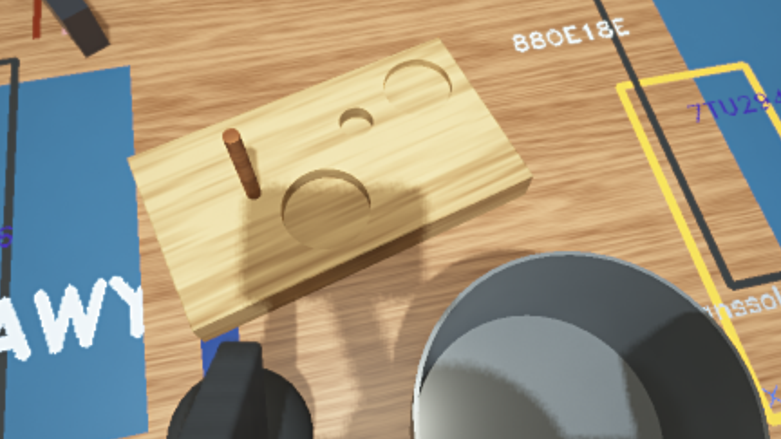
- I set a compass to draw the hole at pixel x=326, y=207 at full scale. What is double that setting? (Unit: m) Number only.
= 0.033
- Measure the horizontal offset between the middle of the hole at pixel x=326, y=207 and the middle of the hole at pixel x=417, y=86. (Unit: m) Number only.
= 0.064
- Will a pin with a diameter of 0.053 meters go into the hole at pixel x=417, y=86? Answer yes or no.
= no
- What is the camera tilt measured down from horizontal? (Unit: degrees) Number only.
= 65
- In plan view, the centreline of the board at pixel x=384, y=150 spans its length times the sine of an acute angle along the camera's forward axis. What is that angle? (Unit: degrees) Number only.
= 27
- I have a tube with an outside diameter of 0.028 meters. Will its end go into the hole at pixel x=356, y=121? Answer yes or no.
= no
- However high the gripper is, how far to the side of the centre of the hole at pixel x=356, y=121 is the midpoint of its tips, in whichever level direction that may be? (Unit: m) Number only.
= 0.122
